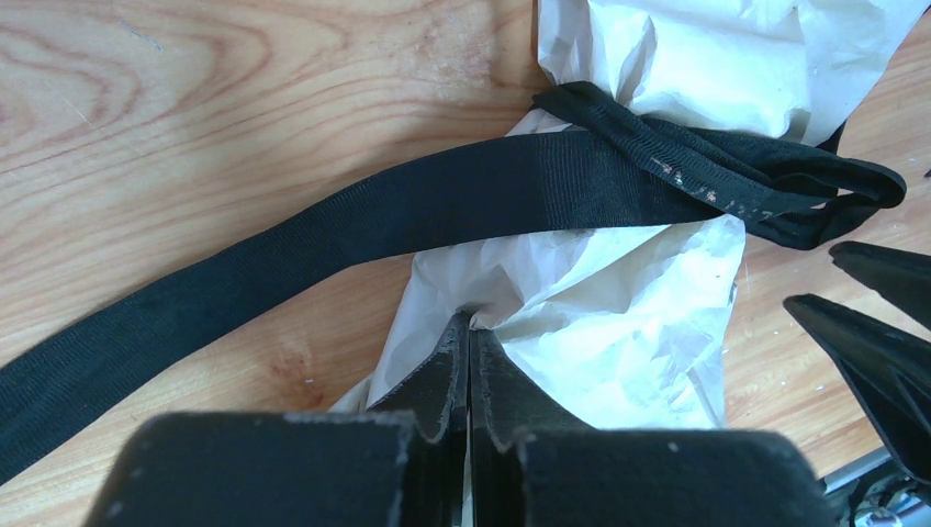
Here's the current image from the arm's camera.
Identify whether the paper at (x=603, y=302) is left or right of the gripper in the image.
right
